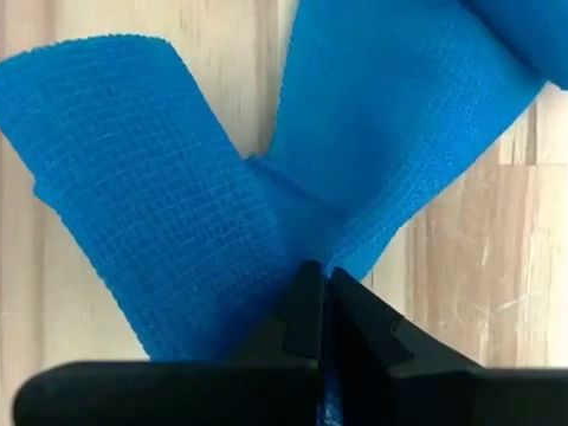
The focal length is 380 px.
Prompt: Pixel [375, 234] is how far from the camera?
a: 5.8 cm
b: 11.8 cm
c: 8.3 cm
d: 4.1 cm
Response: b

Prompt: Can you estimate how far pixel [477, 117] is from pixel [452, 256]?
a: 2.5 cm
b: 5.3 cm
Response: b

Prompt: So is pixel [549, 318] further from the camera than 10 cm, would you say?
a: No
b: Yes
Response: b

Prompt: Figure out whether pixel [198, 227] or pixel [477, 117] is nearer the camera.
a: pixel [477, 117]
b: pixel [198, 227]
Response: b

